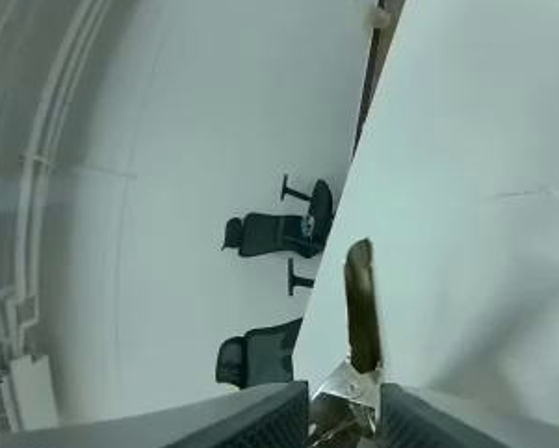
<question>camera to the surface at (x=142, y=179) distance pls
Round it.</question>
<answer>Around 8 feet.</answer>
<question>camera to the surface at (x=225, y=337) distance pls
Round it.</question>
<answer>Around 8 feet.</answer>
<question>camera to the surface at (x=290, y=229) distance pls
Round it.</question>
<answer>Around 7 feet.</answer>
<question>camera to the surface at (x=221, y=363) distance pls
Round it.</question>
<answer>Around 5 feet.</answer>
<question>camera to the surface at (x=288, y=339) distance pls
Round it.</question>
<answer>Around 5 feet.</answer>
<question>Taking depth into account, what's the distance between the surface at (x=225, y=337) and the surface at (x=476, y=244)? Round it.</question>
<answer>About 9 feet, straight-line.</answer>
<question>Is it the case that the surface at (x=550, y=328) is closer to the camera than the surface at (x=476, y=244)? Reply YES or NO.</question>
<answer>YES</answer>
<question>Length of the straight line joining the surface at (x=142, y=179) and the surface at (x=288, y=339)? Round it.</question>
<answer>Somewhere around 6 feet.</answer>
